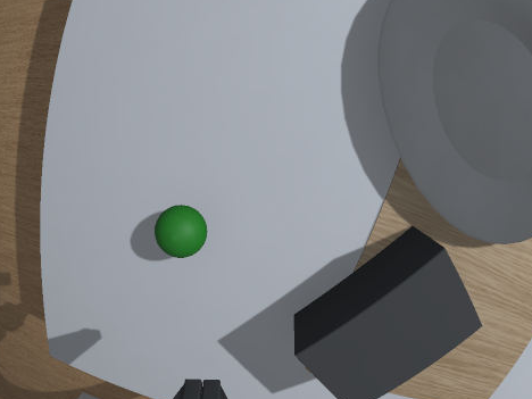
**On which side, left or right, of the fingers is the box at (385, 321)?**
My answer: right.

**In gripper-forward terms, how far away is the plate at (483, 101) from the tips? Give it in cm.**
Looks like 10.1 cm.

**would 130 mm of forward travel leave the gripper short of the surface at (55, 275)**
yep

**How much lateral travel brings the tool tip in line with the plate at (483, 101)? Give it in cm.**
23.2 cm right, more or less.

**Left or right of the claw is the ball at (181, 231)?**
left

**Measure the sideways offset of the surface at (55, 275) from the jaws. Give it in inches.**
Something like 7.3 in left.

